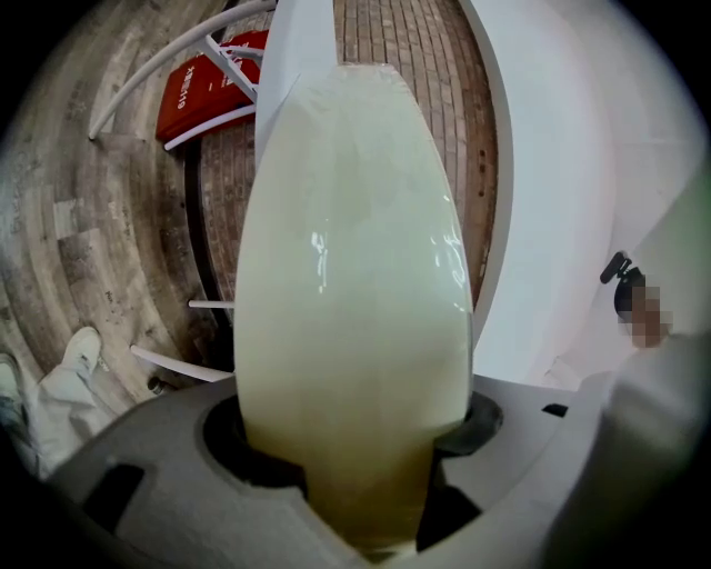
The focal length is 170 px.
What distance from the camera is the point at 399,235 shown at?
7.3 cm

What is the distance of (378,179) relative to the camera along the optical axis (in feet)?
0.254

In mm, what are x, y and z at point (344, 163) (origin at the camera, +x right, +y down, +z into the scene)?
(-5, -63, 78)

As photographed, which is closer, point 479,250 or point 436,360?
point 436,360

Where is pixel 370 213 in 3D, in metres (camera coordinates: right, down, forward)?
(0.007, -0.032, 0.074)

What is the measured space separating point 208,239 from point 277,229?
892mm

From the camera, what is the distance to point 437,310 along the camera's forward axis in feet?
0.222

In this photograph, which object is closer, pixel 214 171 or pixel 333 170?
pixel 333 170

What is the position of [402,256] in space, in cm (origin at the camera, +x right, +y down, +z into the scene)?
(2.1, -1.2, 7.1)

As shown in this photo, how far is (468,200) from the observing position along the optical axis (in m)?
0.621

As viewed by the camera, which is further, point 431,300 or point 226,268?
point 226,268

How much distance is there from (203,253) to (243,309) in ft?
3.063

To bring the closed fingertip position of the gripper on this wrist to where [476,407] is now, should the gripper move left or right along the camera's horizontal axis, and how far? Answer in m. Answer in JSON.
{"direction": "right", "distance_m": 0.048}

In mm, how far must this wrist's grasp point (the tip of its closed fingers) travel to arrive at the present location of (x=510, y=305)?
939

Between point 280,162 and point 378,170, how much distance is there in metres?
0.055

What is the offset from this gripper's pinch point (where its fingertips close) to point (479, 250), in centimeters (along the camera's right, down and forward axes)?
(60.2, -21.2, 59.5)

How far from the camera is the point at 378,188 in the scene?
0.251 feet

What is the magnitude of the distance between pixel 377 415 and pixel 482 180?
36.90 inches

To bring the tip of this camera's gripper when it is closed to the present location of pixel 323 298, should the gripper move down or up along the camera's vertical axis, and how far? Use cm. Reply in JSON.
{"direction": "up", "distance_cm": 4.7}

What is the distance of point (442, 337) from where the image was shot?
0.215ft

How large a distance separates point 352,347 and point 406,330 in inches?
0.90

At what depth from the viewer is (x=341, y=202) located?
2.93 inches

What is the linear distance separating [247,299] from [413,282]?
0.073 m

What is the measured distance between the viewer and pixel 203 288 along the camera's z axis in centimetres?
73.1

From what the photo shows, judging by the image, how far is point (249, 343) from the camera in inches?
2.53
